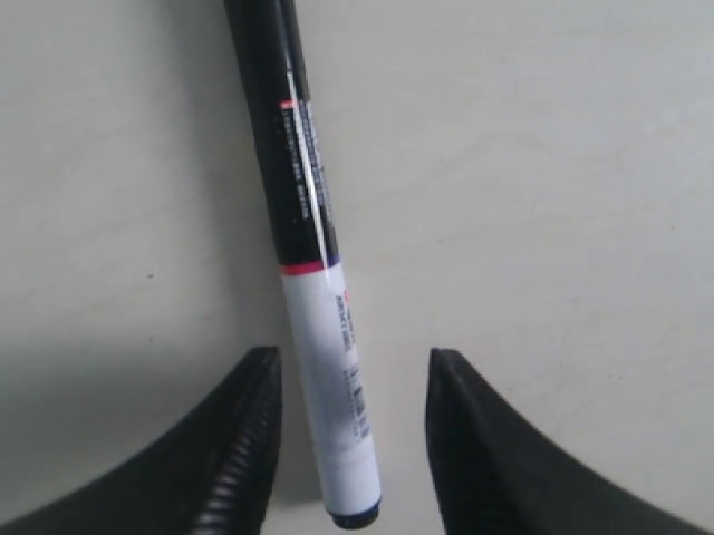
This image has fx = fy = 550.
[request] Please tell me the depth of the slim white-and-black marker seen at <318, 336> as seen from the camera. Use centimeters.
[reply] Measured from the camera, the slim white-and-black marker seen at <318, 336> is 12.9 centimeters away.
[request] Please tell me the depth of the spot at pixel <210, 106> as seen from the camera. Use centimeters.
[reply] Measured from the camera, the spot at pixel <210, 106> is 12.9 centimeters away.
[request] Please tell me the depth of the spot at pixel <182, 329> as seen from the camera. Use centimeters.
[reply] Measured from the camera, the spot at pixel <182, 329> is 13.8 centimeters away.
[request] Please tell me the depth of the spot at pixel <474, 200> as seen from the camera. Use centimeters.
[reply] Measured from the camera, the spot at pixel <474, 200> is 14.1 centimeters away.
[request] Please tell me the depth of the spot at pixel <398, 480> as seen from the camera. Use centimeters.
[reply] Measured from the camera, the spot at pixel <398, 480> is 15.4 centimeters away.
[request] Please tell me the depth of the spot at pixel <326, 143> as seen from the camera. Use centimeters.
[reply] Measured from the camera, the spot at pixel <326, 143> is 13.4 centimeters away.
